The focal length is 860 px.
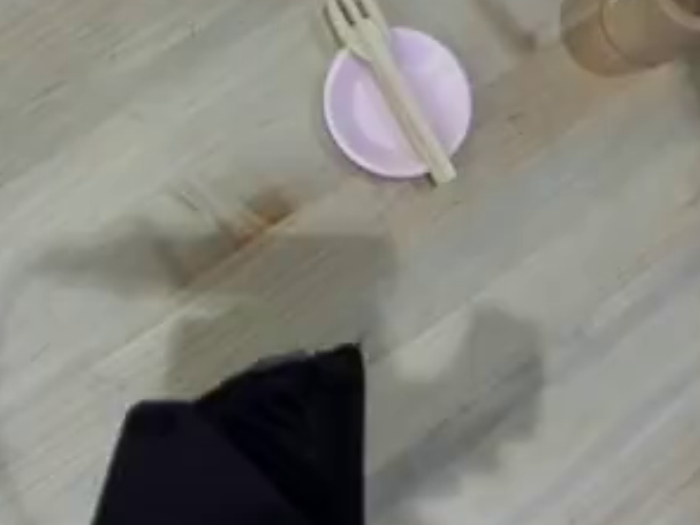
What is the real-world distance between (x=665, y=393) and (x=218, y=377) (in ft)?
0.819

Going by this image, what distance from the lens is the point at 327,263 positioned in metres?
0.457

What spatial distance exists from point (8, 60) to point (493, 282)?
275mm

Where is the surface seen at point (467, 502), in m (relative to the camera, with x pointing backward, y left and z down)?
(-0.460, -0.064, 0.130)

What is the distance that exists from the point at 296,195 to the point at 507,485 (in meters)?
0.194

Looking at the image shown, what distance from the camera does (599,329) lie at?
1.567 feet

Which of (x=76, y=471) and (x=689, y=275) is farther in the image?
(x=689, y=275)

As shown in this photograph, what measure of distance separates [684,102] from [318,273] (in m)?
0.233

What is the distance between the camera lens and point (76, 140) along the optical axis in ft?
1.450

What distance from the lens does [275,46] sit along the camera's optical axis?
46.1 centimetres

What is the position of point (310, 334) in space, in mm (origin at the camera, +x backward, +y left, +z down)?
(-453, 20, 38)

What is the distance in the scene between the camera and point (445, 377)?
46.2 centimetres

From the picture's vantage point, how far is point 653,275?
48.4 cm

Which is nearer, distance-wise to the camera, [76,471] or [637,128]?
[76,471]

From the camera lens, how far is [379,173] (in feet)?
1.494

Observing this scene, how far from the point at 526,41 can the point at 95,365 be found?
0.289m

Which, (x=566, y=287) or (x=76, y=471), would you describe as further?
(x=566, y=287)

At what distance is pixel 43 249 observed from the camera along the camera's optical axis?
0.436 metres

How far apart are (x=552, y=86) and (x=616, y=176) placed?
2.43 inches

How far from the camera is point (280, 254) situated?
0.453 metres

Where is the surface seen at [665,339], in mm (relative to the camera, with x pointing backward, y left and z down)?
(-483, -179, 44)
